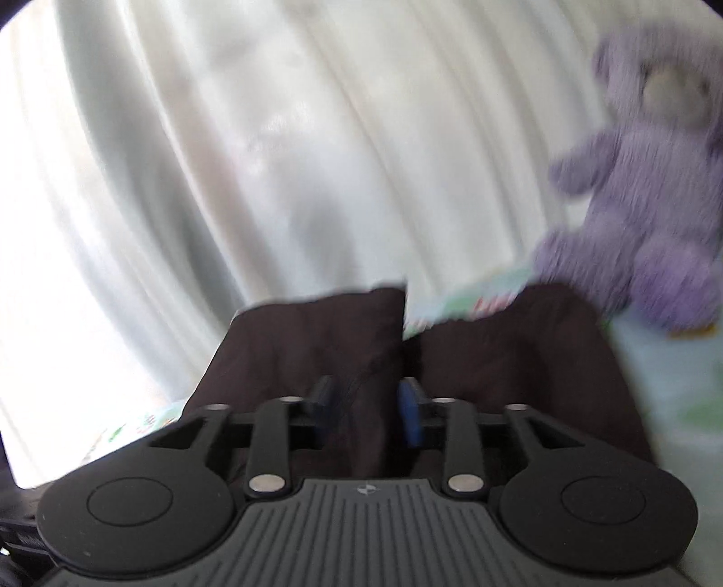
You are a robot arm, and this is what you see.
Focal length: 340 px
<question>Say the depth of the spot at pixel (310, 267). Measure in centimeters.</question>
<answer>63.6 centimeters</answer>
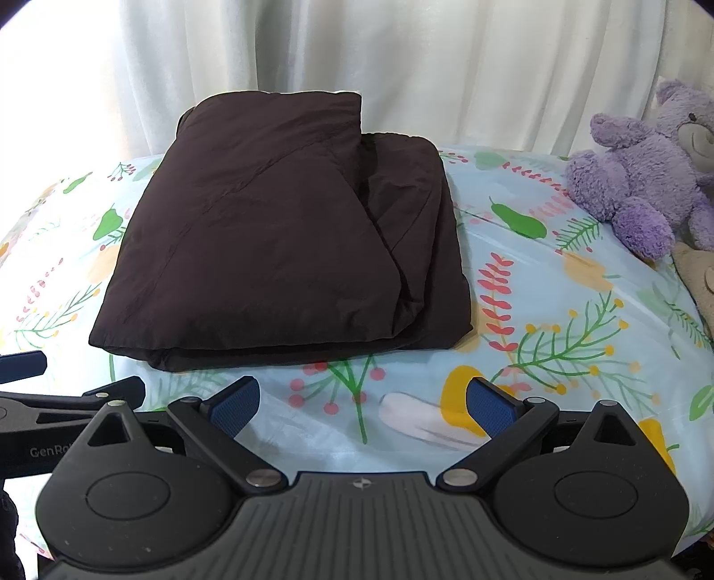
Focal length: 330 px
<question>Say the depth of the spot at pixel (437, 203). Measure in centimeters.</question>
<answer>30.3 centimeters</answer>
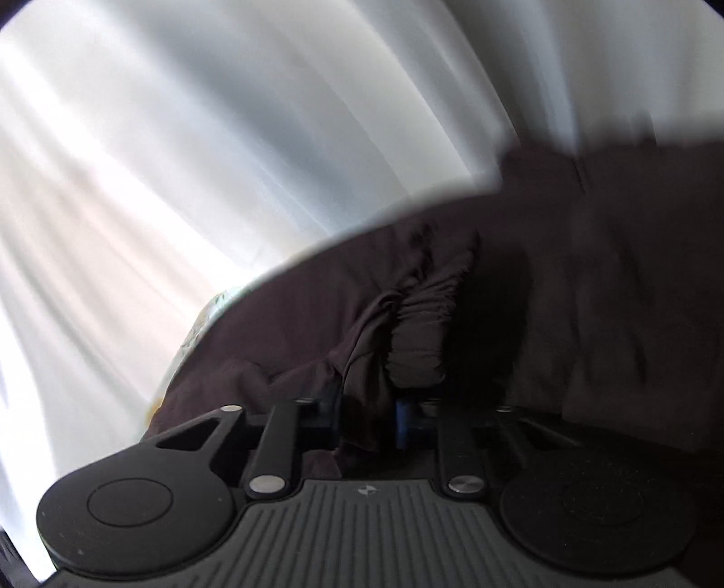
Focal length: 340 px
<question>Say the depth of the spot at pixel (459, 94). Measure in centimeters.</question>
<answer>24.2 centimeters</answer>
